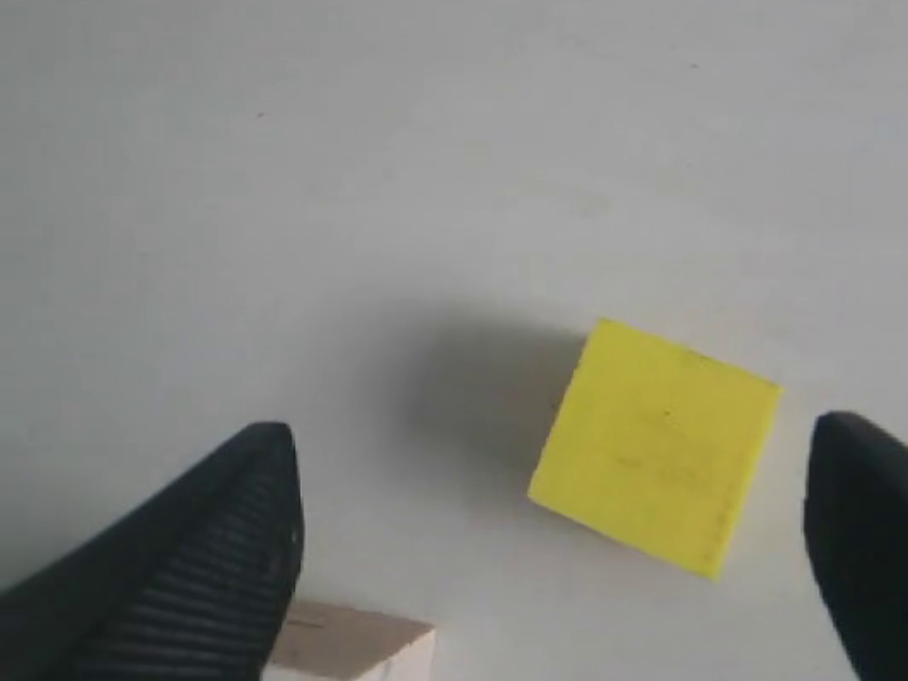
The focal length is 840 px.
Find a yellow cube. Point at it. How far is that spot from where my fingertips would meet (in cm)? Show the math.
Where the fingertips would meet: at (554, 481), depth ≈ 12.0 cm
Yellow cube: at (651, 456), depth ≈ 25.1 cm
Ahead = object depth - fingertip depth = 25.1 - 12.0 = 13.1 cm
Right of the fingertips ≈ 3.0 cm
Down from the fingertips ≈ 2.9 cm
Distance = √(ahead² + right² + down²) = √(13.1² + 3.0² + 2.9²) = 13.7 cm
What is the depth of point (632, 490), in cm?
25.0
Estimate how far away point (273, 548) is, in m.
0.11
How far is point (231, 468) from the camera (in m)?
0.10
